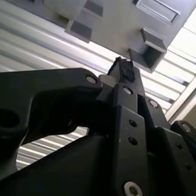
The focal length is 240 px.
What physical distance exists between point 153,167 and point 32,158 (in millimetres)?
428

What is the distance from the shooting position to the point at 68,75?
10.2cm

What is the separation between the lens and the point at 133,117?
3.78 inches

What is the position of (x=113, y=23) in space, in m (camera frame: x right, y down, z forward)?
(0.021, -0.099, 0.319)

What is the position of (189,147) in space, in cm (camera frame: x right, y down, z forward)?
(4.0, 2.1, 10.4)

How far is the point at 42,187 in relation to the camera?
0.207 feet

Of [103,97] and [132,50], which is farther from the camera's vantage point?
[132,50]

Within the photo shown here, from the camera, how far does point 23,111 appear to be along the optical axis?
0.250 ft

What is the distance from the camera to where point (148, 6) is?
296 millimetres

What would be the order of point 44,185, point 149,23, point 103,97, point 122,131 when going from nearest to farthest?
point 44,185
point 122,131
point 103,97
point 149,23

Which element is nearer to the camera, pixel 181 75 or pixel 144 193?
pixel 144 193

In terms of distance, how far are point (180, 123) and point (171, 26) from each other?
9.39 inches

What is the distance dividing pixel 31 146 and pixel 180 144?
0.41m

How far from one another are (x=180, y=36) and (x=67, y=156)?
0.30 meters

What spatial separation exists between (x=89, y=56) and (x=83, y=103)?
0.26 metres

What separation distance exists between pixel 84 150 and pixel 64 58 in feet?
0.96

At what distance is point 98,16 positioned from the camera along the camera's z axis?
0.909ft

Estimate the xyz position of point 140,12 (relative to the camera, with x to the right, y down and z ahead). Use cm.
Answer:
(5.5, -11.1, 30.7)

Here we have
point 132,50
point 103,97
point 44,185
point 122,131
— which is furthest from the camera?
point 132,50

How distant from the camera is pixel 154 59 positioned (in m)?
0.31

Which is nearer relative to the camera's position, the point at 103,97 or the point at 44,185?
the point at 44,185

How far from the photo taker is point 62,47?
35.0 centimetres

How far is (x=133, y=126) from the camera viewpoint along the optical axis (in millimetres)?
93
